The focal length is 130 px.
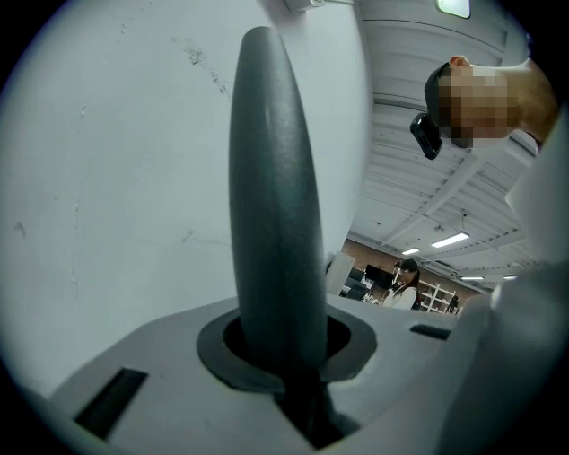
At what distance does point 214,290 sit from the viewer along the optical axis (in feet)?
0.585

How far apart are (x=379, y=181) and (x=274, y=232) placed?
3092 mm

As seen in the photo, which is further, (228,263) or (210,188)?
(228,263)

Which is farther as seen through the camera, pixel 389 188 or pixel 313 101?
pixel 389 188

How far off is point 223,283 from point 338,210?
2.359 ft

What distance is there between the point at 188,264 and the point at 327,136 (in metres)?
0.416

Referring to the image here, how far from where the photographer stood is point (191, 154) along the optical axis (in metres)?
0.104

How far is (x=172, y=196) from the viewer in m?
0.103

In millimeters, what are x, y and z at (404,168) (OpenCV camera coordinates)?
(1915, -950, 1639)

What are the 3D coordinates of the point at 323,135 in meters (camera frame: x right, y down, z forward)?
(0.100, -0.236, 0.302)

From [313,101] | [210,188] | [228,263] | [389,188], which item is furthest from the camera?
[389,188]

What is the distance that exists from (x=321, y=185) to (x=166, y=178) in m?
0.383

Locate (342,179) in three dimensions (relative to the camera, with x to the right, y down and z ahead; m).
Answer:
(0.281, -0.236, 0.607)

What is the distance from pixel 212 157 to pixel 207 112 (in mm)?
46

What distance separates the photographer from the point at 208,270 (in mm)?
161

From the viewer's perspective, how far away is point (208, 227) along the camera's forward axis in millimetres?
146

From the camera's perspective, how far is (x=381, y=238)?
5.153 m

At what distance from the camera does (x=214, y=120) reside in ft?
0.348

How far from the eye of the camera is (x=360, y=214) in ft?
13.654

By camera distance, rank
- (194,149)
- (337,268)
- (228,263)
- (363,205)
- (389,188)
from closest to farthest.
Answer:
1. (194,149)
2. (228,263)
3. (337,268)
4. (389,188)
5. (363,205)

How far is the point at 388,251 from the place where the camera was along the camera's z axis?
5.087 metres

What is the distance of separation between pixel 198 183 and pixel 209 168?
0.020 meters

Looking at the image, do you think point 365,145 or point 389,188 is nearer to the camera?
point 365,145
